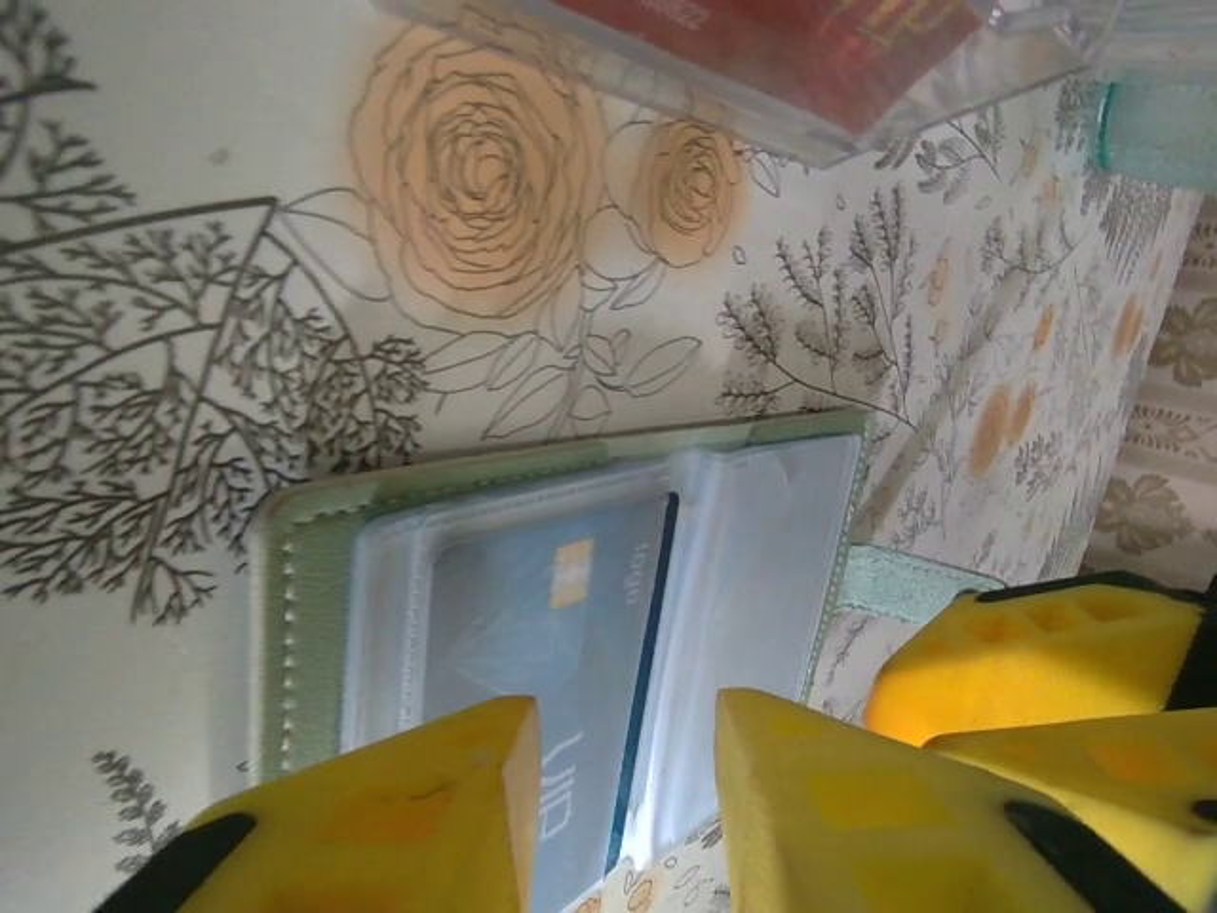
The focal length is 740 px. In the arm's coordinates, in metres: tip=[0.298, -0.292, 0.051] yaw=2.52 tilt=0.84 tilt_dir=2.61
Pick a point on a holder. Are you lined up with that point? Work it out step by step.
Holder: pixel (799, 29)
Spot straight below the gripper: (490, 641)
Gap right in the picture ≈ 0.051 m
Gap up in the picture ≈ 0.083 m
Picture right, in the arm's axes = (cos(yaw), sin(yaw)) = (cos(2.52), sin(2.52)) = (-0.813, 0.582)
Picture up, in the arm's axes = (-sin(yaw), cos(yaw)) = (-0.582, -0.813)
Move = gap right · picture right + gap up · picture up = 0.051 · (-0.813, 0.582) + 0.083 · (-0.582, -0.813) = (-0.090, -0.038) m
Goal = tip + move = (0.298, -0.292) + (-0.090, -0.038) = (0.208, -0.330) m
Distance to move = √((-0.090)² + (-0.038)²) = 0.098 m
Lined up (within 0.02 m)? 0.098 ≥ 0.02, so no
